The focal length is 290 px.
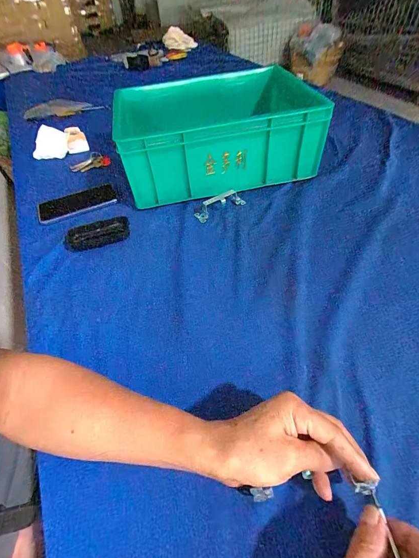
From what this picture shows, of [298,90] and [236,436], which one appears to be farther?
[298,90]

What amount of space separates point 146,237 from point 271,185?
285mm

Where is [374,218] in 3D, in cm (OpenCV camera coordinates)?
(30.5, -11.2, 53.4)

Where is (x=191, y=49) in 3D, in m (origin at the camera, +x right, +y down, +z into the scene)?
(-0.087, -1.121, 1.406)

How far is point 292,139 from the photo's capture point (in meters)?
0.546

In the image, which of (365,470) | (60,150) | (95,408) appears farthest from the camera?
(60,150)

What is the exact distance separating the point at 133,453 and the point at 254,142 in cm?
51.4

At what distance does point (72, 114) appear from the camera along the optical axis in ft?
3.377

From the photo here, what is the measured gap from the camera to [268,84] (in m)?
0.805

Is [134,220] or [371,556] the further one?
[134,220]

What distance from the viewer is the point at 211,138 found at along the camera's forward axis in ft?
1.650

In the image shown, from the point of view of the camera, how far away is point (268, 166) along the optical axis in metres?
0.584

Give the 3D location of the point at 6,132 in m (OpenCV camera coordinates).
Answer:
(-0.879, -0.633, 1.250)

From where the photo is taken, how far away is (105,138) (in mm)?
1151

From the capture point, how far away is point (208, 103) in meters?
0.858

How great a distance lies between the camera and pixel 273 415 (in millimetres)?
255

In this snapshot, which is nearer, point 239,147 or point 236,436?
point 236,436

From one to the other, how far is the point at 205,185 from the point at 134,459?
503 millimetres

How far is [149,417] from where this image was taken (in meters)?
0.281

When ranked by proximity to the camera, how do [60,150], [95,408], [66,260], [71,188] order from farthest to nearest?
[60,150]
[71,188]
[66,260]
[95,408]

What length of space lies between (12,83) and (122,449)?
6.193ft

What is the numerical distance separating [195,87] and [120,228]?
0.469m

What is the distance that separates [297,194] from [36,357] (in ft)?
1.717
